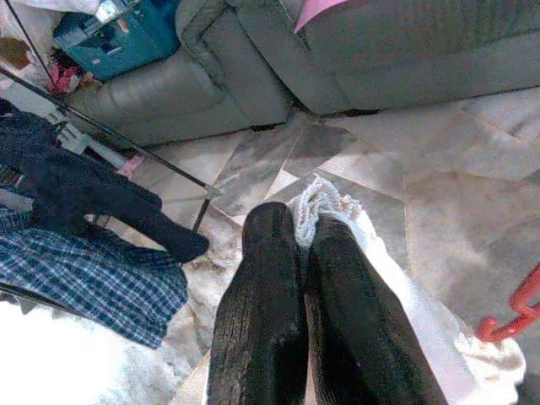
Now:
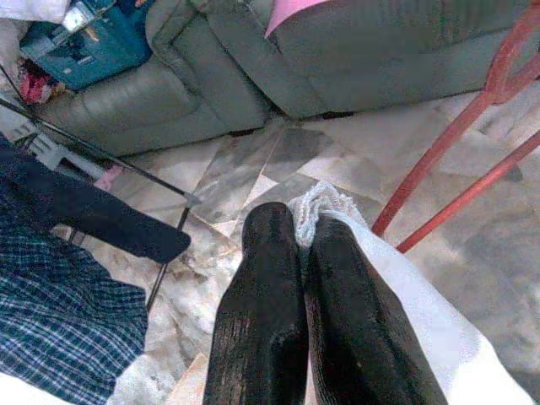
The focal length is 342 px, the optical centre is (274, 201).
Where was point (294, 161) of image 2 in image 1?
[315, 157]
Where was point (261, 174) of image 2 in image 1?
[282, 169]
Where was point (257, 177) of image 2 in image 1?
[278, 172]
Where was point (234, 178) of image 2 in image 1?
[254, 172]
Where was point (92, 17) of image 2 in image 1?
[124, 8]
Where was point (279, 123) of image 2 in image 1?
[302, 119]
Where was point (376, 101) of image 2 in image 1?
[402, 100]
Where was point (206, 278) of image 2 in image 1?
[224, 269]
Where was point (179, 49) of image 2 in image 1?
[207, 42]
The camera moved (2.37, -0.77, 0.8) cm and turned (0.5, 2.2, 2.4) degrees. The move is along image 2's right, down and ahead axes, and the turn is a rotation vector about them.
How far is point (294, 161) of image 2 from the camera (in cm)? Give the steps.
In image 1: (315, 157)
Lens distortion: small
Corrected for the turn = (315, 157) rotated by (-0.5, -2.2, -2.4) degrees = (300, 159)
Parallax in x = 300 − 294 = 6 px, too small to triangulate
Depth by eye ≈ 115.7 cm
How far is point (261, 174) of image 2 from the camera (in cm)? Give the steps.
In image 1: (282, 169)
Lens distortion: small
Corrected for the turn = (282, 169) rotated by (-0.5, -2.2, -2.4) degrees = (268, 172)
Parallax in x = 268 − 261 = 7 px, too small to triangulate
Depth by eye ≈ 120.8 cm
